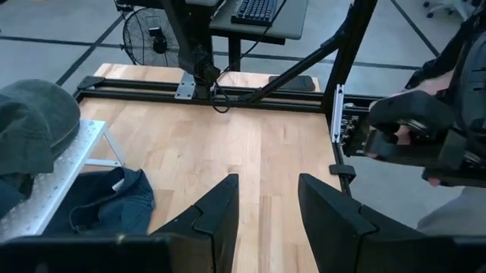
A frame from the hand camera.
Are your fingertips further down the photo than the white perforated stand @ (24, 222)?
no
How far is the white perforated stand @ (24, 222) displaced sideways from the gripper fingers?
left by 32.4 centimeters
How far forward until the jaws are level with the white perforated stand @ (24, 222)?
18.7 centimeters
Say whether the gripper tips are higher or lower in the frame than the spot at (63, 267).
higher
